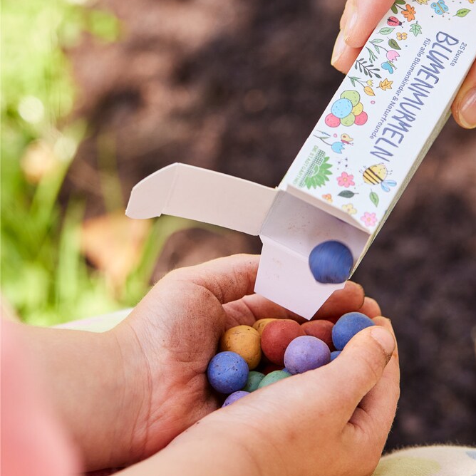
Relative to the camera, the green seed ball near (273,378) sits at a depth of 14.3 inches.
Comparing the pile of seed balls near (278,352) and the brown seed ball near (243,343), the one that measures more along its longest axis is the pile of seed balls.
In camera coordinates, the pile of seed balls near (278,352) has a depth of 14.6 inches.
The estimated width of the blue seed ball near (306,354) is 0.7 inches.
